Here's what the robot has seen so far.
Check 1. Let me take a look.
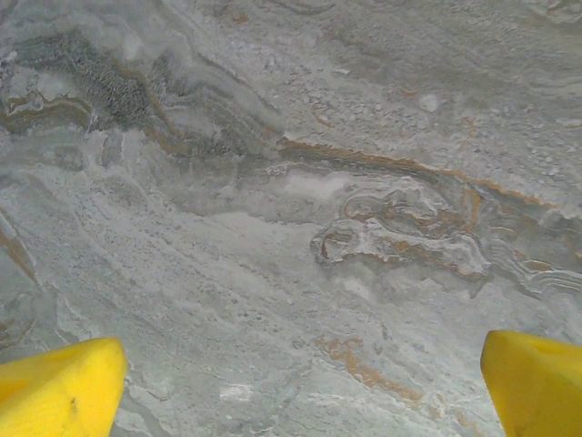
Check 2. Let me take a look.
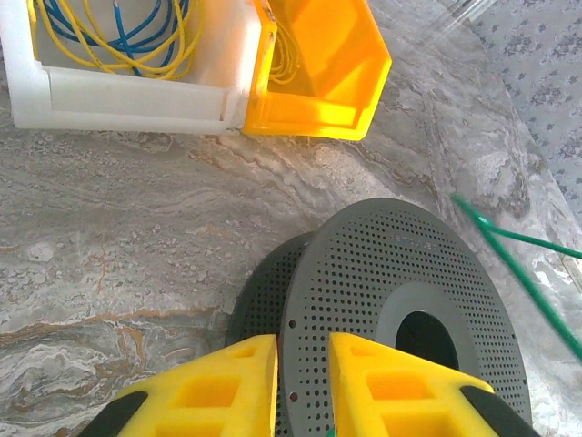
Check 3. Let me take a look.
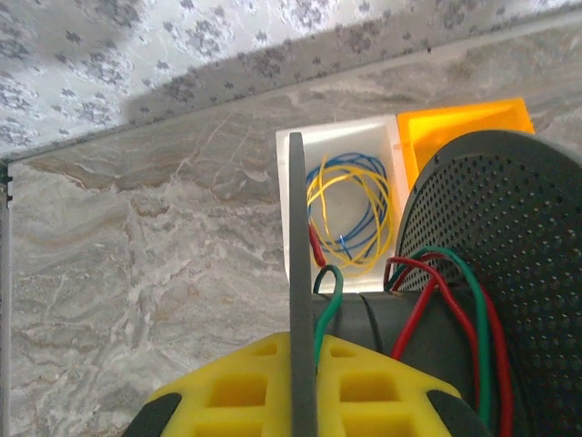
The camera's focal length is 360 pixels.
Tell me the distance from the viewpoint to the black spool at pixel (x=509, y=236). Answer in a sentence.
It's roughly 10.6 centimetres from the lens.
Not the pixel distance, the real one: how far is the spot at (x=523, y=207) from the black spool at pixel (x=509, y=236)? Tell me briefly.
Around 1.1 centimetres, point to point.
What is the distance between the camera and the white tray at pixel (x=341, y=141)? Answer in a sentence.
It's roughly 36.9 centimetres from the lens.
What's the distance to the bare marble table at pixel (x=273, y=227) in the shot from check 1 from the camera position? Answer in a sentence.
It's roughly 21.1 centimetres from the lens.
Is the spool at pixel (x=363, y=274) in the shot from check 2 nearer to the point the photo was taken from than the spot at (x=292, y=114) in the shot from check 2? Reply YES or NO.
YES
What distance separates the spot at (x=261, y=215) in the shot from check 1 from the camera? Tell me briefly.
21.1 centimetres or so.
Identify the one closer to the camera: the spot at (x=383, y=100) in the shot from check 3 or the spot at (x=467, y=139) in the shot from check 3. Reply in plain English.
Going with the spot at (x=467, y=139) in the shot from check 3.
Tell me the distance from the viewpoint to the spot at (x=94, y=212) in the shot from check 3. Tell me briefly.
About 45.6 centimetres from the camera.
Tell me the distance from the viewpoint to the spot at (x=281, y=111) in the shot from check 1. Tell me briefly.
20.9 centimetres or so.
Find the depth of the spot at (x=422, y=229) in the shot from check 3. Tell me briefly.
17.2 centimetres or so.
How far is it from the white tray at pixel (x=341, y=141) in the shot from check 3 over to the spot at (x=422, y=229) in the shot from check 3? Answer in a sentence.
I get 21.5 centimetres.
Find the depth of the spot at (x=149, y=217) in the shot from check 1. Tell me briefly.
Maybe 21.2 centimetres.
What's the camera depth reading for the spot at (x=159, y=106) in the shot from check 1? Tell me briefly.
Close to 21.0 centimetres.
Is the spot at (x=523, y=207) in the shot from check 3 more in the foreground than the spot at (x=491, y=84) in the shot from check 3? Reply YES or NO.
YES
